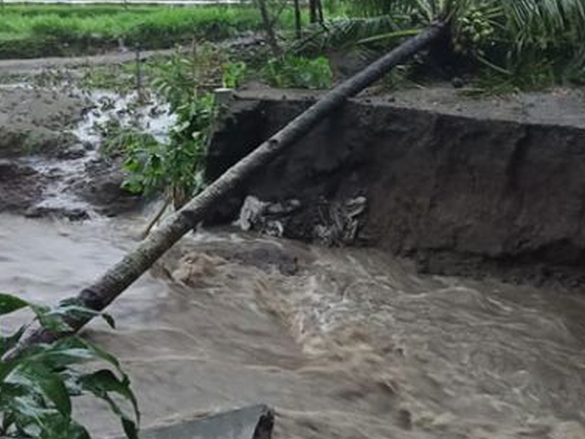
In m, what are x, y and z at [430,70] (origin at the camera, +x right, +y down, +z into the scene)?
(1.58, -1.71, 11.38)

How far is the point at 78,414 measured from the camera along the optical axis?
209 inches

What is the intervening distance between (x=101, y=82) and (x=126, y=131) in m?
3.48

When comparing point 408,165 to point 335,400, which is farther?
point 408,165

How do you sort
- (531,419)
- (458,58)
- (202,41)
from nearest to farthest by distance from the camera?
(531,419), (458,58), (202,41)

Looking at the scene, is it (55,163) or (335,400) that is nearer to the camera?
(335,400)

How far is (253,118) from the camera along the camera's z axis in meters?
10.5

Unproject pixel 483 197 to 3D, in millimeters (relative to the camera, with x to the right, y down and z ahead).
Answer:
(1754, -200, 9099)

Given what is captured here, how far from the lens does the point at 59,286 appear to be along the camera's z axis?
28.1ft

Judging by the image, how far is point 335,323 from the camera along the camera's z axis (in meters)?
7.74

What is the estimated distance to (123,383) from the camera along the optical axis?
9.94 feet

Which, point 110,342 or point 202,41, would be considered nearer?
point 110,342

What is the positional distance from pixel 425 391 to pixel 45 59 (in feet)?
51.0

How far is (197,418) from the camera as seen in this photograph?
5.46 metres

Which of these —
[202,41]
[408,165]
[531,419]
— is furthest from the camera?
[202,41]

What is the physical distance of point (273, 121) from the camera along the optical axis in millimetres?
10441

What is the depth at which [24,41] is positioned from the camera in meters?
21.2

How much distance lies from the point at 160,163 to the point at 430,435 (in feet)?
19.7

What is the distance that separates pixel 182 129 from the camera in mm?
11389

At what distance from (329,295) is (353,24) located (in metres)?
4.81

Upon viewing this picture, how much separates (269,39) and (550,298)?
263 inches

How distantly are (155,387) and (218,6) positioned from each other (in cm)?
1921

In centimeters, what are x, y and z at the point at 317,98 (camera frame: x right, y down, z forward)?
(26, -125, 1037)
